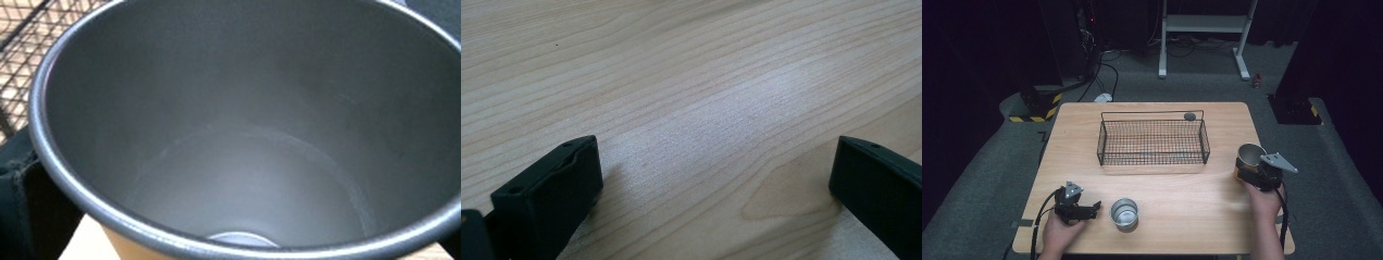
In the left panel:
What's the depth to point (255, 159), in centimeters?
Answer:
Close to 12.7 centimeters.
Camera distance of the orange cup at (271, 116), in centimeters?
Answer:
11.8 centimeters, roughly.
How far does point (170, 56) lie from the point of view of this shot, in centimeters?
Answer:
About 9.7 centimeters.
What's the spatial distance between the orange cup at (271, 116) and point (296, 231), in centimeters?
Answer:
It comes to 3.9 centimeters.
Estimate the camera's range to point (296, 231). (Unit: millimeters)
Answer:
Roughly 126 millimeters from the viewpoint.
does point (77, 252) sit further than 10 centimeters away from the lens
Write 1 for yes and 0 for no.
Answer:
1
